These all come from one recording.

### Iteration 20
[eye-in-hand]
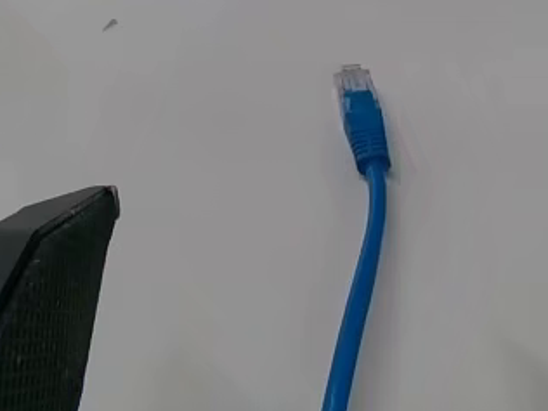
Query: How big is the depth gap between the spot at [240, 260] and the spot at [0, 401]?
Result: about 11.0 centimetres

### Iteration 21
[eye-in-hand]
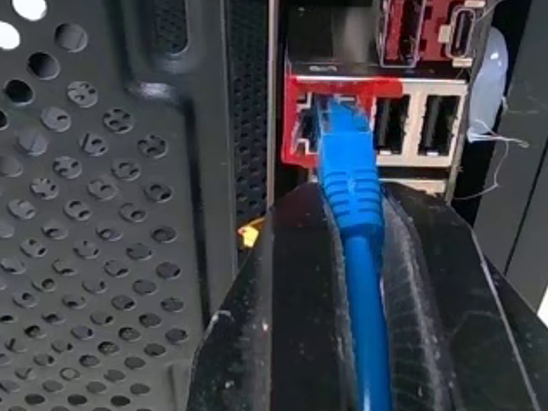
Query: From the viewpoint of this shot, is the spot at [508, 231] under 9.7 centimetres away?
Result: nope
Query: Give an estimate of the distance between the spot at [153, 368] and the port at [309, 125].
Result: about 7.8 centimetres
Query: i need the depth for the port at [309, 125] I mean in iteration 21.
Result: about 12.7 centimetres
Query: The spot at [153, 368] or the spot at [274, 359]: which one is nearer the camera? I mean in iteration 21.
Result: the spot at [274, 359]
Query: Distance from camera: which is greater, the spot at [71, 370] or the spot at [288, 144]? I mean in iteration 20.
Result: the spot at [288, 144]
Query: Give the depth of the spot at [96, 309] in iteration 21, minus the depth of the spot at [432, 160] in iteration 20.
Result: -4.5 centimetres
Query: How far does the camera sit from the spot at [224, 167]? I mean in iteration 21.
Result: about 13.1 centimetres
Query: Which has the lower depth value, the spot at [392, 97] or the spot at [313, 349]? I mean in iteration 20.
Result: the spot at [313, 349]
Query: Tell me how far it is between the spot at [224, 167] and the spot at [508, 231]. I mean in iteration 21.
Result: about 6.1 centimetres
